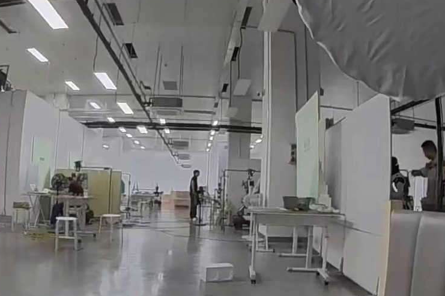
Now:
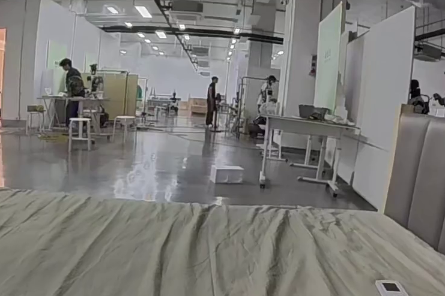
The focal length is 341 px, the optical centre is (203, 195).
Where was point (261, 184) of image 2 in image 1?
[252, 279]
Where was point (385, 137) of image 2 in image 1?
[371, 222]
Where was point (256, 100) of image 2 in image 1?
[238, 192]
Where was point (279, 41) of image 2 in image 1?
[257, 130]
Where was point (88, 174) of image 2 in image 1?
[75, 275]
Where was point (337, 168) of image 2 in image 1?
[325, 255]
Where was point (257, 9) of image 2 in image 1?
[234, 102]
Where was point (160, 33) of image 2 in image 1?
[141, 128]
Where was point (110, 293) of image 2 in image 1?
out of view
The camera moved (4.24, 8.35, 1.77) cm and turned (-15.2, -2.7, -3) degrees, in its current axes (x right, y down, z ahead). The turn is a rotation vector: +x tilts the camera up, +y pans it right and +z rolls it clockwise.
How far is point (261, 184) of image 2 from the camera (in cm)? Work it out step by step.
In image 1: (252, 279)
Lens distortion: small
Corrected for the turn = (252, 279) rotated by (15.2, 2.7, 3) degrees = (265, 190)
Shift in y = 190 − 184 = 6 px, too small to triangulate
Depth ≈ 339.1 cm
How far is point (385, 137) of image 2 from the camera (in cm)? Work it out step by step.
In image 1: (371, 222)
Lens distortion: too large to triangulate
Depth ≈ 265.4 cm
